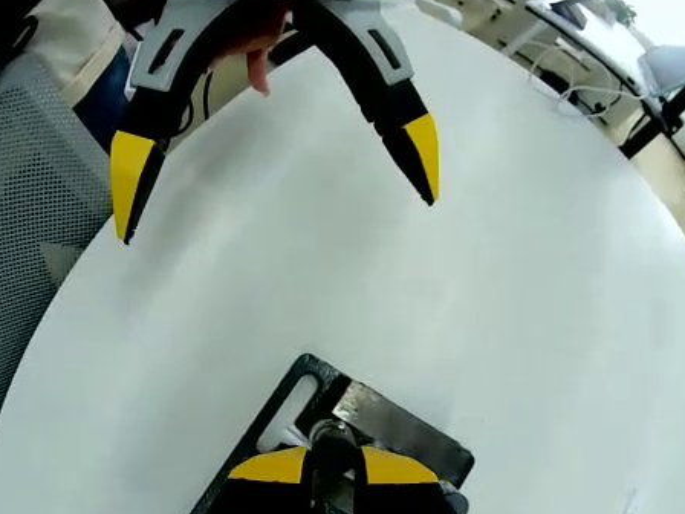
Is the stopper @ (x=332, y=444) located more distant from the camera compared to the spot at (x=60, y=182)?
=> No.
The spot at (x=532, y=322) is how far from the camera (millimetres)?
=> 224 millimetres.
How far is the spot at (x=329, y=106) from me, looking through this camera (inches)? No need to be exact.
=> 11 inches.
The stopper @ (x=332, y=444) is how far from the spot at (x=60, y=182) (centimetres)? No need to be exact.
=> 26 centimetres.
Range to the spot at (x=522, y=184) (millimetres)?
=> 279 millimetres.
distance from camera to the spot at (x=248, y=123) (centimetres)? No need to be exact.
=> 26 centimetres.
